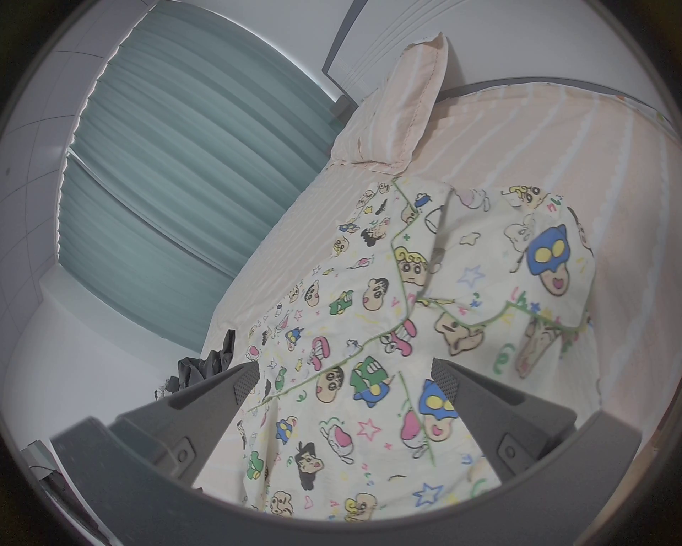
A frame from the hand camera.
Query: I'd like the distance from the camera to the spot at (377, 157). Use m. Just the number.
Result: 0.429
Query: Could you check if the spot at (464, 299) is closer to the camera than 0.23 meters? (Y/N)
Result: Y
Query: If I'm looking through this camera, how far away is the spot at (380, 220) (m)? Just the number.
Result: 0.297
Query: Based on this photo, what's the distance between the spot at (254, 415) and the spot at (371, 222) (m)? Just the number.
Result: 0.431
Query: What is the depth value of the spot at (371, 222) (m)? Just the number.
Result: 0.318
